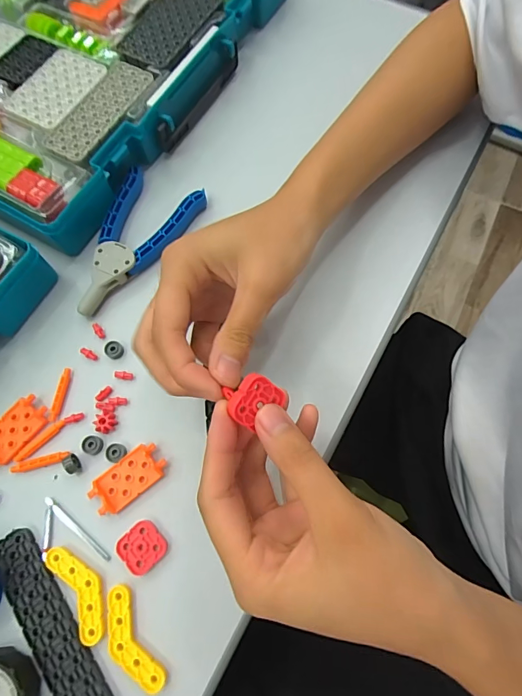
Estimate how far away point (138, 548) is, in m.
0.241
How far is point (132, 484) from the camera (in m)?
0.254
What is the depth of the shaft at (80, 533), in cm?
25.0
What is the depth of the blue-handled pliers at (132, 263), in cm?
30.8
